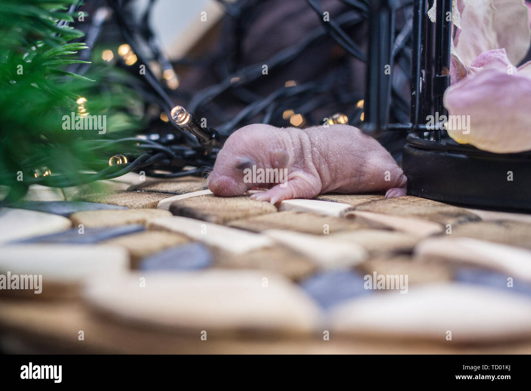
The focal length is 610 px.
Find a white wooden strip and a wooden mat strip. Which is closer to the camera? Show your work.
White wooden strip: pixel (213, 234), depth ≈ 12.7 cm
Wooden mat strip: pixel (220, 208), depth ≈ 15.0 cm
Depths: 12.7 < 15.0
Closer to the camera: white wooden strip
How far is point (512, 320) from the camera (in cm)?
9.8
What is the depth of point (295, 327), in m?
0.098
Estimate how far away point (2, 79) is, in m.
0.140
